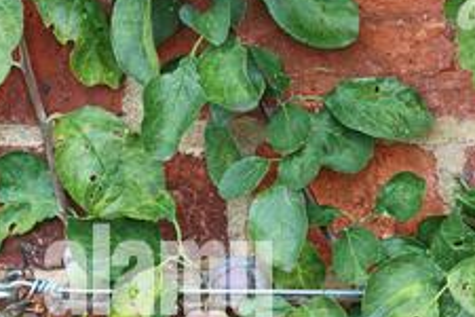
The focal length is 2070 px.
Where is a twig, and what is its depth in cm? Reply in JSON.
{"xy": [43, 125], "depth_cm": 118.6}
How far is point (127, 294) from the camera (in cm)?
112.6
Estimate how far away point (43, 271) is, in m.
1.201
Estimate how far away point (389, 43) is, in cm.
116.0
